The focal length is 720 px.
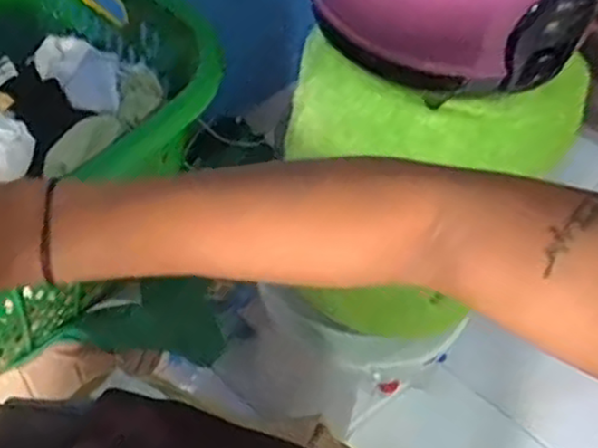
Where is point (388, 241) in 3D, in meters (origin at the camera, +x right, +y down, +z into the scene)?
(0.041, 0.008, 0.359)

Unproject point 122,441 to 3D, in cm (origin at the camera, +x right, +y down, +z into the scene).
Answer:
(-11.4, 14.1, 46.0)

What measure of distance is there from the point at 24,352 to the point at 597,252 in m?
0.627

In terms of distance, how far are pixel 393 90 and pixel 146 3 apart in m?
0.262

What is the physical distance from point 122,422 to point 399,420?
71.3 centimetres

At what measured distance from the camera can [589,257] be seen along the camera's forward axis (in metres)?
0.309

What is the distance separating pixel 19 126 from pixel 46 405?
0.275 m

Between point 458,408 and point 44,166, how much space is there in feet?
2.347

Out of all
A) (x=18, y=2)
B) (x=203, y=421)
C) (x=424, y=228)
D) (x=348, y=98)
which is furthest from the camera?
(x=18, y=2)

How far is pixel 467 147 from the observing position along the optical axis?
675mm

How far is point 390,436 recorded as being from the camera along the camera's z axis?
111.6cm

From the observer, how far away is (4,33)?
853mm

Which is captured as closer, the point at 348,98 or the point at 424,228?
the point at 424,228

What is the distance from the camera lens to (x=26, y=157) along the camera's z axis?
2.145ft

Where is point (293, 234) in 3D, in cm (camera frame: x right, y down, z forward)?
(-0.4, 0.5, 35.9)

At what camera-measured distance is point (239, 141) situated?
1369 millimetres

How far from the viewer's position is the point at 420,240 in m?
0.355

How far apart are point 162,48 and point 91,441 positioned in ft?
1.331

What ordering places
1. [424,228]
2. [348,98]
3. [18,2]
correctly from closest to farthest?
[424,228]
[348,98]
[18,2]

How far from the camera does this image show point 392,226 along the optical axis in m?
0.359

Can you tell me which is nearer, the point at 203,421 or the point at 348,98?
the point at 203,421

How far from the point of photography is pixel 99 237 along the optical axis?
1.103 feet
